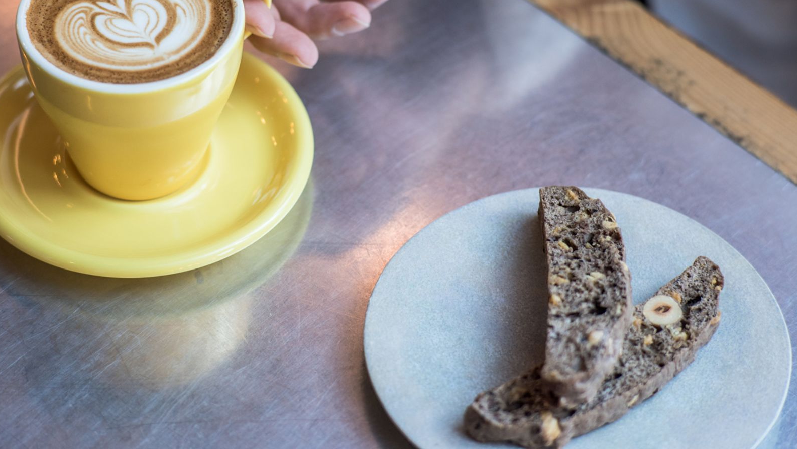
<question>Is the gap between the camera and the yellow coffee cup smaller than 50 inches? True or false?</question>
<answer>True</answer>
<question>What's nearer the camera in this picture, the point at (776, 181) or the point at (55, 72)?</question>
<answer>The point at (55, 72)</answer>
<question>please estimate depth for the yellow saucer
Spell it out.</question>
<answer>Twenty inches</answer>
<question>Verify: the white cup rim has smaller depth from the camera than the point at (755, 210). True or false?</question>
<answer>True</answer>
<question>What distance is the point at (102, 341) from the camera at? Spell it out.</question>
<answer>Nineteen inches</answer>
